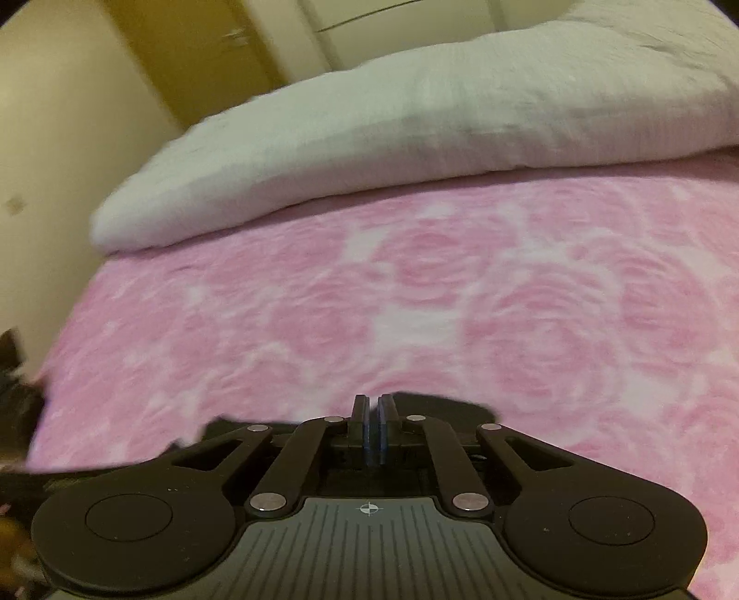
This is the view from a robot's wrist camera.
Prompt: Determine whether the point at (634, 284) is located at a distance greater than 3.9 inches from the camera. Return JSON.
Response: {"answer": true}

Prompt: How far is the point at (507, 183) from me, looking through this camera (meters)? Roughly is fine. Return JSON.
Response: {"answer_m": 0.33}

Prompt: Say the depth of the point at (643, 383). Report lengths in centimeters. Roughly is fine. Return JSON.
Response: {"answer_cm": 16}

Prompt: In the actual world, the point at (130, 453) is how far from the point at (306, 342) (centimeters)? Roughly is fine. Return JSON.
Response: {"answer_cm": 25}

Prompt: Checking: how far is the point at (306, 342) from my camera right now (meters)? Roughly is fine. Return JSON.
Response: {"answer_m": 0.31}

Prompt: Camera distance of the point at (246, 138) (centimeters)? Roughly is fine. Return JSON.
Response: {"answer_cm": 50}

